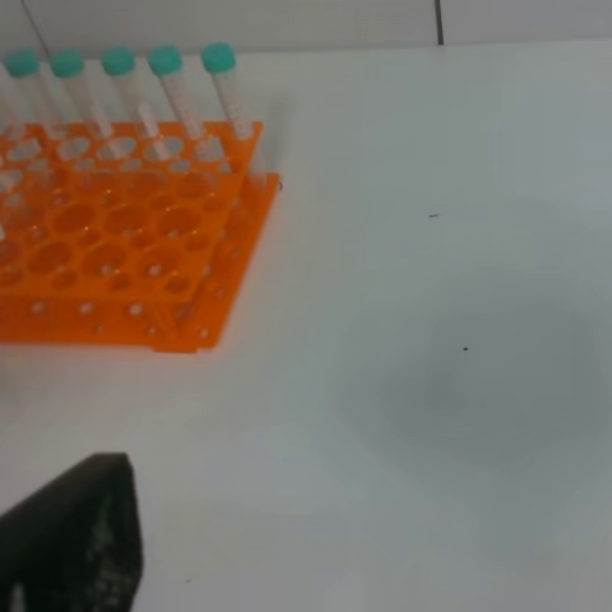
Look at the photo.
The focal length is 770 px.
Question: Tell me the distance from the viewpoint to the rack seen at <115, 241>. Round it.
Answer: From the viewpoint of this photo, the rack seen at <115, 241> is 49 centimeters away.

Question: Is the rack seen at <115, 241> further left than the gripper is? Reply YES or NO.
Answer: YES

